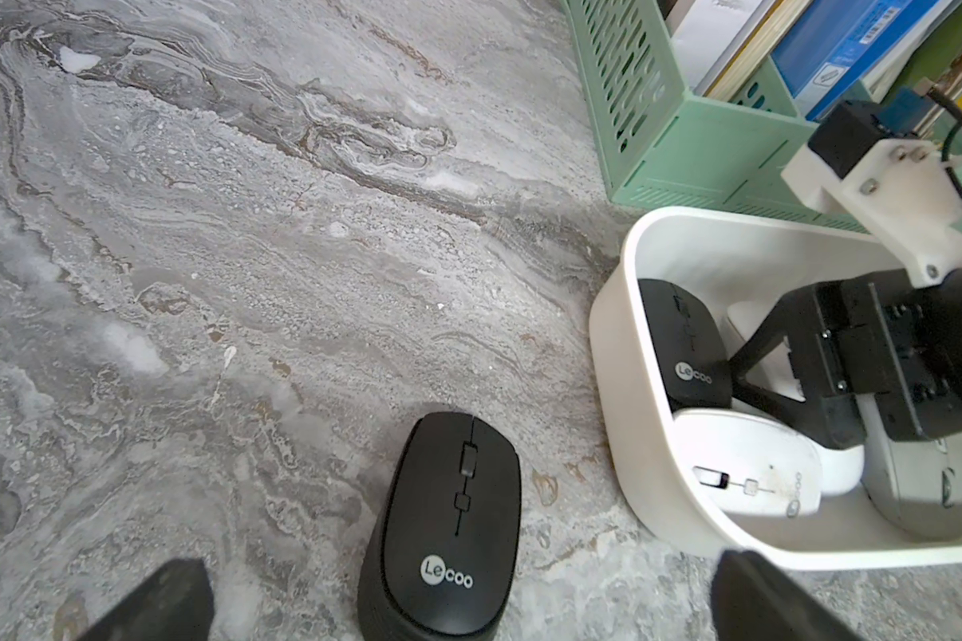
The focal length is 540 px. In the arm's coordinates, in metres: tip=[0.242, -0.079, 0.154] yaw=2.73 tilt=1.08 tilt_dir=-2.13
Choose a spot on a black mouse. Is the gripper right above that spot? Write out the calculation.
Black mouse: at (439, 562)
Where the gripper would land: (370, 613)
Gap right in the picture ≈ 0.023 m
Gap up in the picture ≈ 0.015 m
Picture right, in the arm's axes = (cos(yaw), sin(yaw)) = (cos(2.73), sin(2.73)) = (-0.916, 0.400)
Picture up, in the arm's axes = (-sin(yaw), cos(yaw)) = (-0.400, -0.916)
Move = gap right × picture right + gap up × picture up = 0.023 × (-0.916, 0.400) + 0.015 × (-0.400, -0.916) = (-0.027, -0.005) m
Goal = tip + move = (0.242, -0.079) + (-0.027, -0.005) = (0.215, -0.084) m
Distance to move = √((-0.027)² + (-0.005)²) = 0.027 m
Lined up (within 0.02 m)? 0.027 ≥ 0.02, so no
